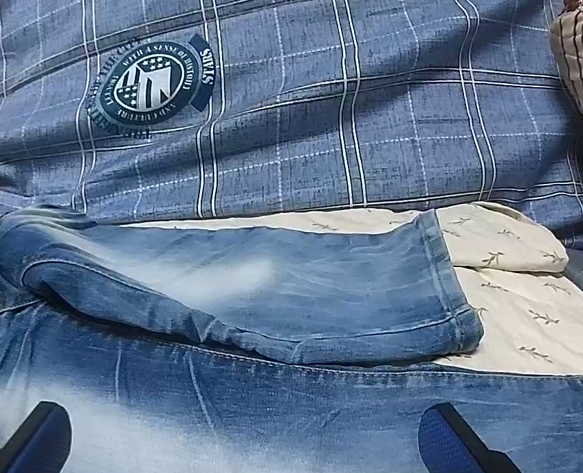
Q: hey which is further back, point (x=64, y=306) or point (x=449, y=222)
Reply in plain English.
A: I think point (x=449, y=222).
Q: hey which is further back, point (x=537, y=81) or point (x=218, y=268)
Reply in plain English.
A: I think point (x=537, y=81).
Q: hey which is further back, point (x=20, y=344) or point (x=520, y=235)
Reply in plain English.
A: I think point (x=520, y=235).
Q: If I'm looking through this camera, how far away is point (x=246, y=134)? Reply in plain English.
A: Depth: 44.1 cm.
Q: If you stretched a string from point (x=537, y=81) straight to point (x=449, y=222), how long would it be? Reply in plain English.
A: The distance is about 25.4 cm.
